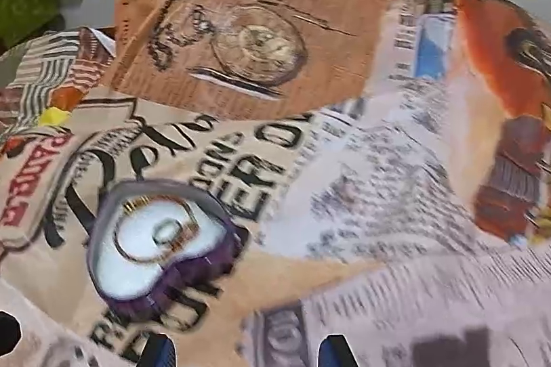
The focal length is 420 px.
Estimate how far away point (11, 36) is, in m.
1.257
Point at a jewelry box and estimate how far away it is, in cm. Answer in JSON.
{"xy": [157, 248], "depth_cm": 27.8}
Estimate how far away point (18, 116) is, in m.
0.842
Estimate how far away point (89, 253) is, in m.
0.273
